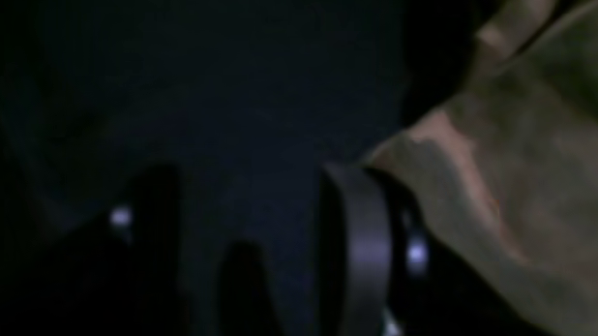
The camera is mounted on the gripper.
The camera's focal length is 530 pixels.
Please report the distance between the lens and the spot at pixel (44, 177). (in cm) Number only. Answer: 24.7
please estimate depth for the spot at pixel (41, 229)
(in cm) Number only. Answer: 23.5
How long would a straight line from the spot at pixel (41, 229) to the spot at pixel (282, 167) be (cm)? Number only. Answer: 11.6
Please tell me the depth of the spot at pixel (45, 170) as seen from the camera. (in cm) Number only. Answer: 24.8
